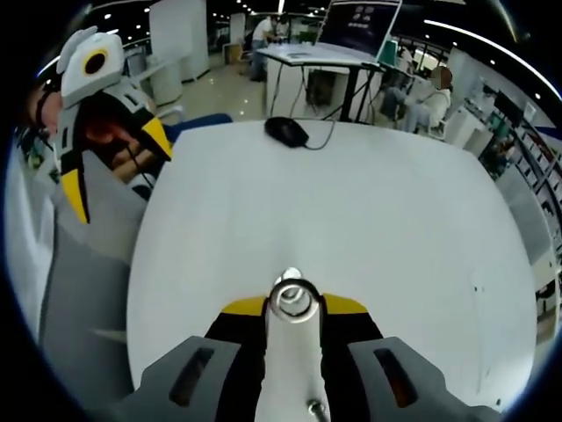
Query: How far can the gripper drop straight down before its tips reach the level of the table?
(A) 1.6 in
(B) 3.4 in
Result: (B) 3.4 in
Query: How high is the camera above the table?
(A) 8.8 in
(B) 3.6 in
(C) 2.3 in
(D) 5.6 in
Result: (A) 8.8 in
